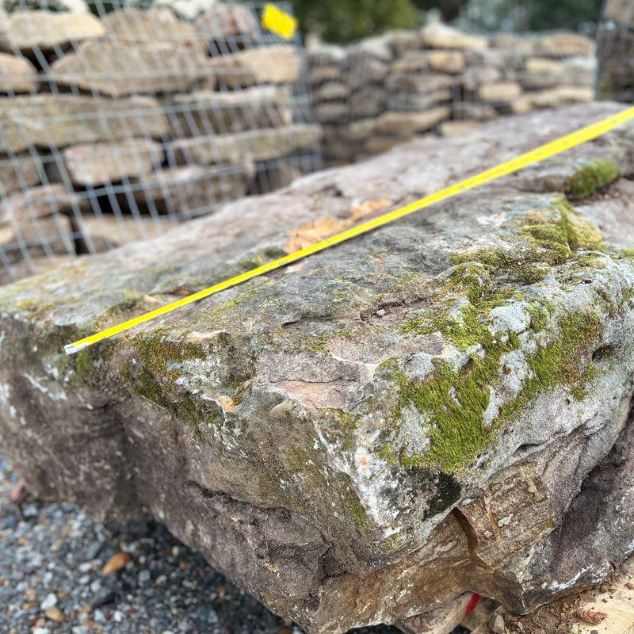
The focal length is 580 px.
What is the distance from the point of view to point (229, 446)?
5.21 ft

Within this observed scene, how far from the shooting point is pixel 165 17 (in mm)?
4699

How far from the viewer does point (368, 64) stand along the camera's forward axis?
6.57m

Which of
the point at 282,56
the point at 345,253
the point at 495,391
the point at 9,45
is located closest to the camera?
the point at 495,391

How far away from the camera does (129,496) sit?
7.29ft

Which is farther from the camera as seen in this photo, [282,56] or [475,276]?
[282,56]

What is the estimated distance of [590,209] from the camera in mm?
2246

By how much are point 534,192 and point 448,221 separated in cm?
45

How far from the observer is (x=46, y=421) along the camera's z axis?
89.3 inches

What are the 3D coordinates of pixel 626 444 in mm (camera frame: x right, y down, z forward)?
(969, 401, 1803)

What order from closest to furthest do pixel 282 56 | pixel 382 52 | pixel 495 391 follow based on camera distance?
pixel 495 391, pixel 282 56, pixel 382 52

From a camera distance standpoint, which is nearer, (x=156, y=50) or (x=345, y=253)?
(x=345, y=253)

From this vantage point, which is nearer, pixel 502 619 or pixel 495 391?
pixel 495 391

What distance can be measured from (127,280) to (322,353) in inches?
44.7

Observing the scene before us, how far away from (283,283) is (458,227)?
2.25 ft

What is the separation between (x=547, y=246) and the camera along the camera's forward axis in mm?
1889

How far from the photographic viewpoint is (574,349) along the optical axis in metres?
1.59

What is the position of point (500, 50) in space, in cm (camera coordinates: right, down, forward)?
(208, -302, 652)

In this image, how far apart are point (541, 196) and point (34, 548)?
2.73 metres

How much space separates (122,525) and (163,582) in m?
0.43

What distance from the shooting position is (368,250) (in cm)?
210

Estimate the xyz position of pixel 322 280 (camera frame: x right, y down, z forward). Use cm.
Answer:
(2, -12, 192)

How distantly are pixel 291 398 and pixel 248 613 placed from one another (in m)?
1.23
